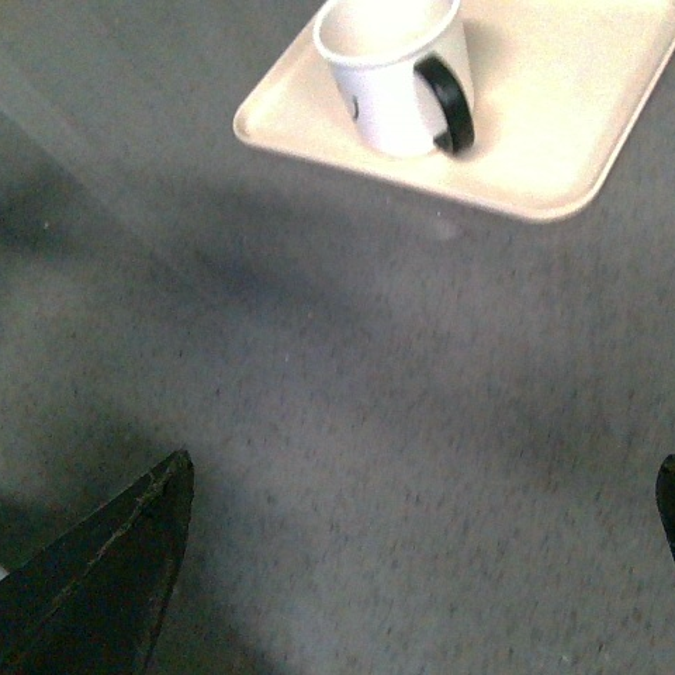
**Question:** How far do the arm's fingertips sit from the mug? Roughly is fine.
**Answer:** 11in

